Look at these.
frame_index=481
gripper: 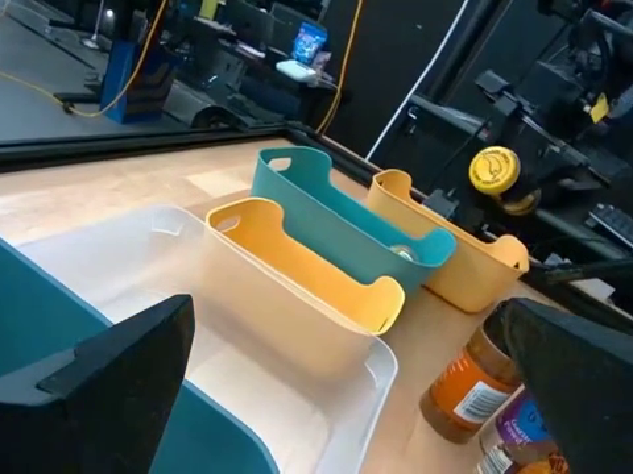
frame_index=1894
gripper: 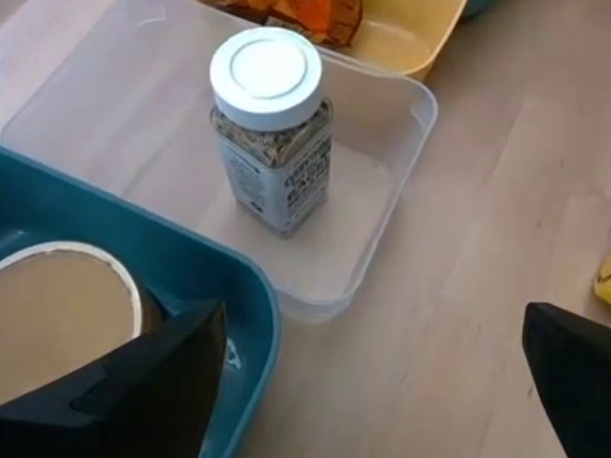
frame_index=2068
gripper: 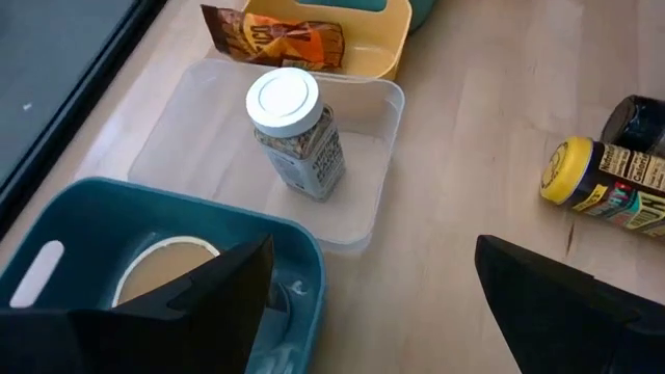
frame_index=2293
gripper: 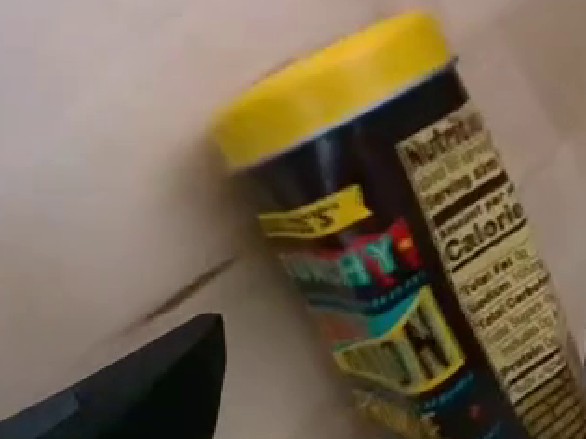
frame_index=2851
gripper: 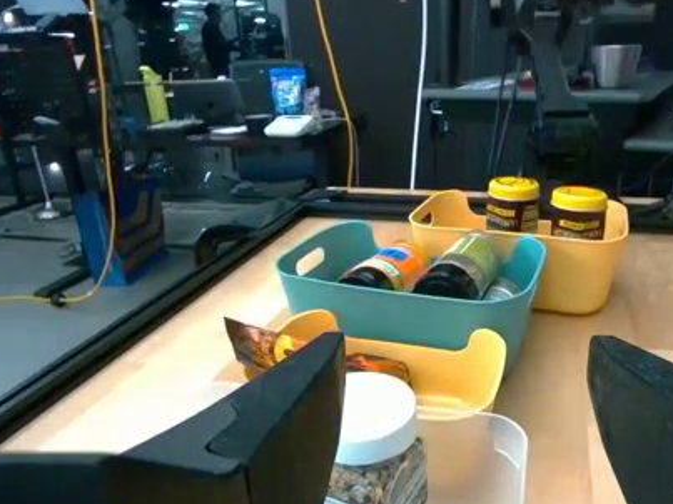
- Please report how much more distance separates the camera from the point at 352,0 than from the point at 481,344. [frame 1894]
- 0.05 meters behind.
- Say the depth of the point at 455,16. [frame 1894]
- Around 0.27 meters.
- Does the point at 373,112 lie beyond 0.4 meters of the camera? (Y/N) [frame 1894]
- N
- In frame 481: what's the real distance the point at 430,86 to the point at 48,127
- Estimated: 2.06 meters.
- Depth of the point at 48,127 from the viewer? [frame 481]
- Somewhere near 2.23 meters.
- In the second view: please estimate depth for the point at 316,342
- It's about 0.26 meters away.
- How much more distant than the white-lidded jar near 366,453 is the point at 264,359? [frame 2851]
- About 0.14 meters further away.
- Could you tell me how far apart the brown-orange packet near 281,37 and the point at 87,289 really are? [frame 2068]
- About 0.26 meters, straight-line.
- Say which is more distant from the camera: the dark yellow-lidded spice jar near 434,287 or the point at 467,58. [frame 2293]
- That would be the point at 467,58.
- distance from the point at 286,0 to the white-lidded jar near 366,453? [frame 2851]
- I get 2.74 meters.
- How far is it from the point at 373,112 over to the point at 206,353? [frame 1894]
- Looks like 0.22 meters.
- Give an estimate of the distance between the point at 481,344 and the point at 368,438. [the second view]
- I'd say 0.08 meters.
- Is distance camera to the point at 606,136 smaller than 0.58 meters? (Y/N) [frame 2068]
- Y
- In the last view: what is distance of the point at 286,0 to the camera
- It's roughly 2.62 meters from the lens.
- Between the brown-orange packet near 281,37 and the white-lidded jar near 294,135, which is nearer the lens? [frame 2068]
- I'd say the white-lidded jar.
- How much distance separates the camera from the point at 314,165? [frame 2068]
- I'd say 0.23 meters.
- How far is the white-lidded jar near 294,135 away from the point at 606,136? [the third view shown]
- Roughly 0.25 meters.
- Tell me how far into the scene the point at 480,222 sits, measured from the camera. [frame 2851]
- It's roughly 0.62 meters from the lens.
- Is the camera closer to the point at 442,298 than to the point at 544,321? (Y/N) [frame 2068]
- N
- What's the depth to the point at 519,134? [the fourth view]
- Roughly 0.18 meters.
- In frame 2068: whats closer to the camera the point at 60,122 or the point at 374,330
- The point at 374,330 is closer.
